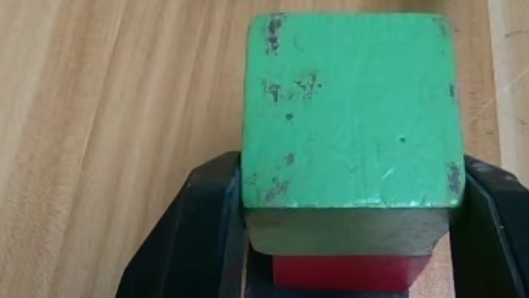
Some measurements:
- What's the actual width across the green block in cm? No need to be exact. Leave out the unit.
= 4
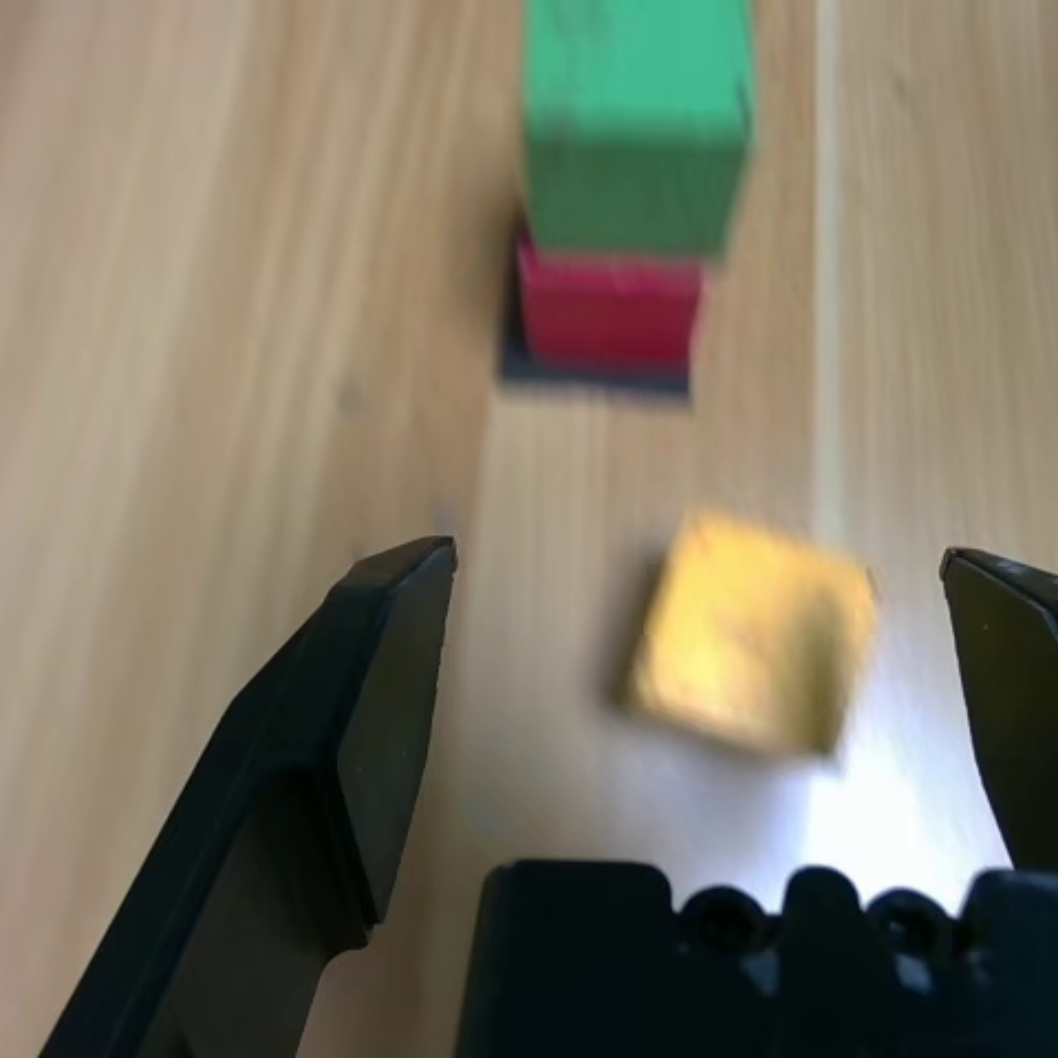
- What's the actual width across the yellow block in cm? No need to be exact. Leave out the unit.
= 4
